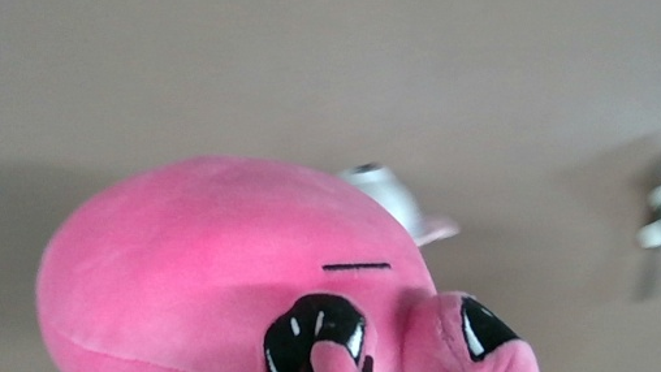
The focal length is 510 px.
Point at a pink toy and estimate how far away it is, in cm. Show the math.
Position in the image: (210, 275)
Opposite edges: (38, 297), (469, 295)
Size in pixels = sqrt((469 - 38)**2 + (297 - 295)**2) = 431 px
Real size ~ 15.5 cm
Distance = focal length * real size / size in pixels = 510 * 15.5 / 431 = 18.3 cm
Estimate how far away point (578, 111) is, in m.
0.732
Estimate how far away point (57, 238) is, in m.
0.192
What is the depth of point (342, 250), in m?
0.192
